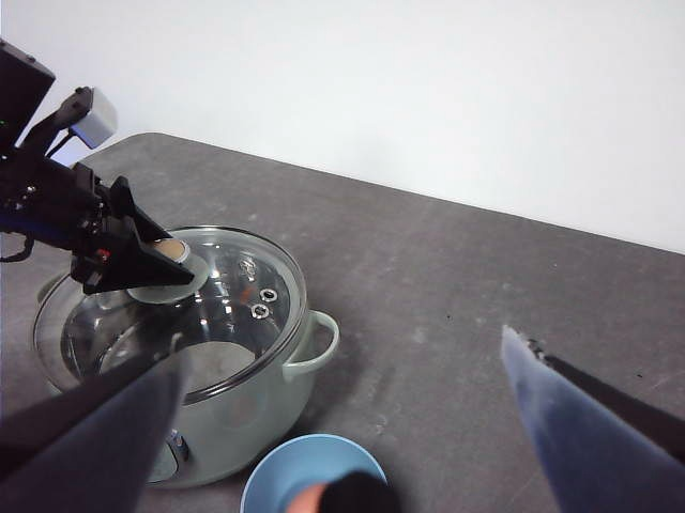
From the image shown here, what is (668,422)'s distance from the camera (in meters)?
0.087

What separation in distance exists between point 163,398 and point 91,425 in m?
0.026

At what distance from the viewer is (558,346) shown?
586mm

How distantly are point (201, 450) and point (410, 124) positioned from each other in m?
0.595

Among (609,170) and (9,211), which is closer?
(9,211)

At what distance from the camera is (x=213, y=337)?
545 mm

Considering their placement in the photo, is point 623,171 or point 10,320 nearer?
point 10,320

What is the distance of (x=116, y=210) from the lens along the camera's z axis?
0.396 metres

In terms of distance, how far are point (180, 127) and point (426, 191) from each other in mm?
536

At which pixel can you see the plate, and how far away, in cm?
[273, 475], 41.4 cm

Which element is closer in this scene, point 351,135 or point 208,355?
point 208,355

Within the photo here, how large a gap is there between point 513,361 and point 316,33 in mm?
758

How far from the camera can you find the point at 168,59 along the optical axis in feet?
3.017

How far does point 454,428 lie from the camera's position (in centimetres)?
49.7

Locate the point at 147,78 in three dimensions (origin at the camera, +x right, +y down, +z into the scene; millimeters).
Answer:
(-407, -353, 967)

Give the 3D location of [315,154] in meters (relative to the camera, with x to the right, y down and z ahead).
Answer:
(-0.068, -0.191, 0.911)

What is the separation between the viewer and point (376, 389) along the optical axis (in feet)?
1.747

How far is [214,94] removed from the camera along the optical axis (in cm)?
92.5
